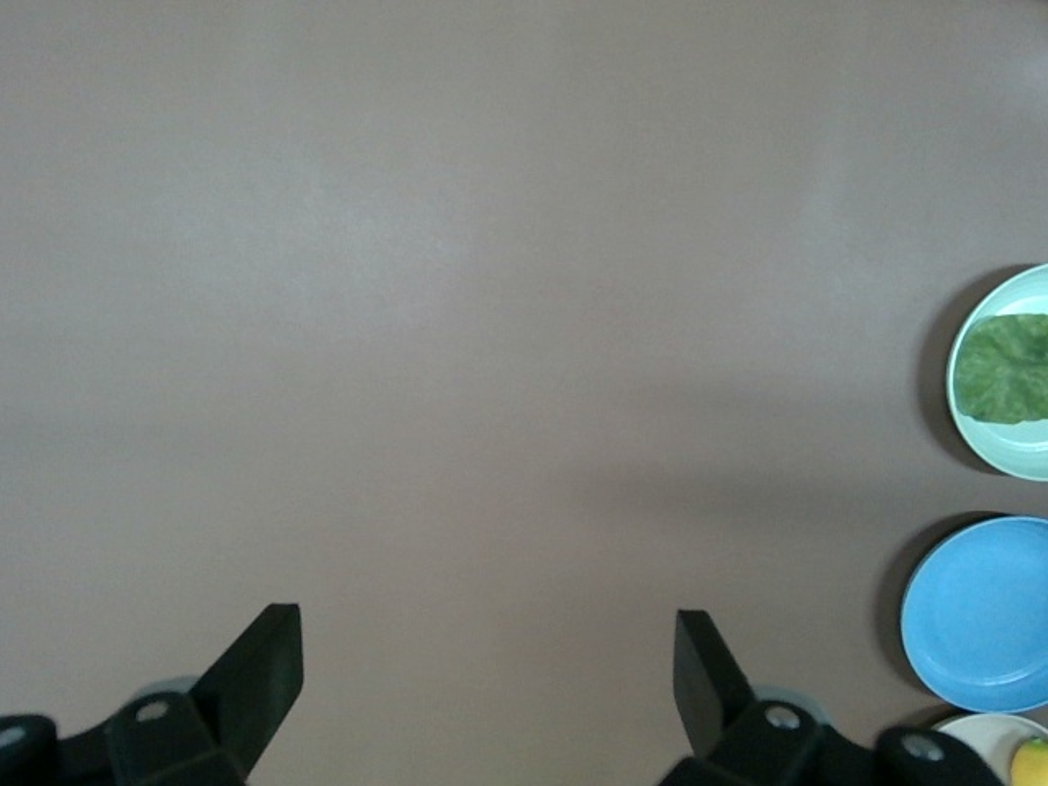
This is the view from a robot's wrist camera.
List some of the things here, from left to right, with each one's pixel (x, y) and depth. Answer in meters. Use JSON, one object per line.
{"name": "blue plate", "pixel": [975, 614], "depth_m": 0.612}
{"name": "white plate", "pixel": [994, 739], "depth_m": 0.626}
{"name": "green lettuce leaf", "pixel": [1001, 365], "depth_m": 0.579}

